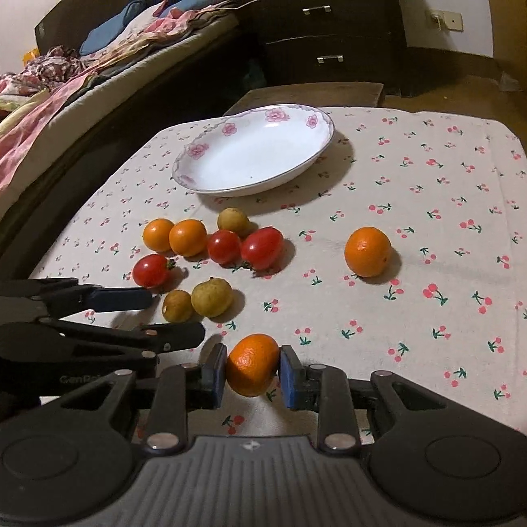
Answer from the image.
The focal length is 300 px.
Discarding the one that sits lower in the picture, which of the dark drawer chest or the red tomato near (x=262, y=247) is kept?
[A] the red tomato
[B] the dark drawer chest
[B]
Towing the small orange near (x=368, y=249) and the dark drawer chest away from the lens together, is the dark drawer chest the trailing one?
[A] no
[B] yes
[A]
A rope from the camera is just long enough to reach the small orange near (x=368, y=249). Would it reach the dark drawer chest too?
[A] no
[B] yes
[A]
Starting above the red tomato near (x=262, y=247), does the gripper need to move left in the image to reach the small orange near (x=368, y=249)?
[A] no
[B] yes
[A]
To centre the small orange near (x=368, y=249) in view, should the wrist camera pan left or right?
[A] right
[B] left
[A]
